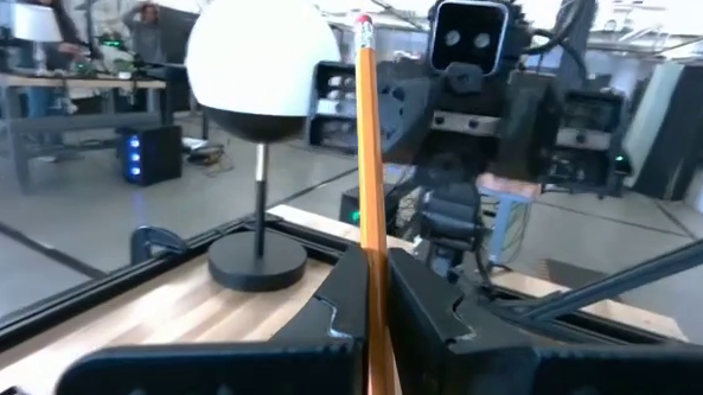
Seen from the camera, point (385, 254) lies at a depth of 0.10 metres.
Point (123, 273) has a depth from the camera of 0.54 metres.
Relative to the camera, point (89, 11) sits at a depth of 3.48 metres.
